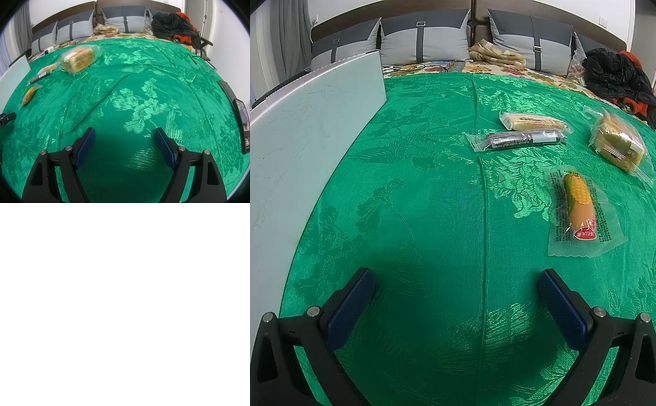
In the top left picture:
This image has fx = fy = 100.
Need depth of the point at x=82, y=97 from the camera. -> Roughly 6in from the viewpoint.
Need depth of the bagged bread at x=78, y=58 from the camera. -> Roughly 7in from the viewpoint.
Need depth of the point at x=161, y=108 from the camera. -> Roughly 5in from the viewpoint.
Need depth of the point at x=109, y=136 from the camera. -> Roughly 4in from the viewpoint.
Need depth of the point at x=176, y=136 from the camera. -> Roughly 4in from the viewpoint.
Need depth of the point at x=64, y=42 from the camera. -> Roughly 35in from the viewpoint.
